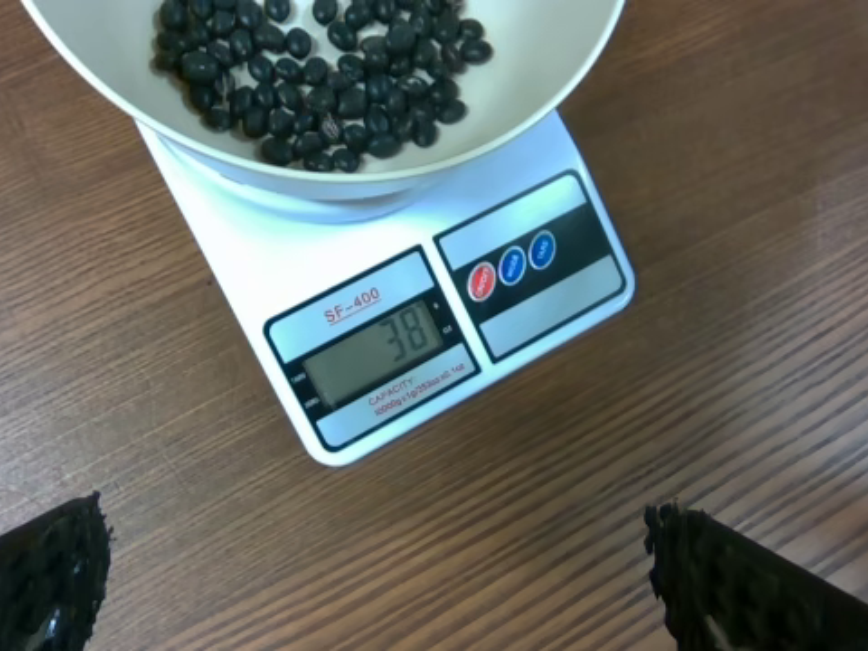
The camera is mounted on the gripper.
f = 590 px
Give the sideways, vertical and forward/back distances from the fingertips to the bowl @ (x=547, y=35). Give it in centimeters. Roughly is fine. right: 5 cm / up: 7 cm / forward: 14 cm
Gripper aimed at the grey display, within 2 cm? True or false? false
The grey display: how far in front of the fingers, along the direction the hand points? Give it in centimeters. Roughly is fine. 13 cm
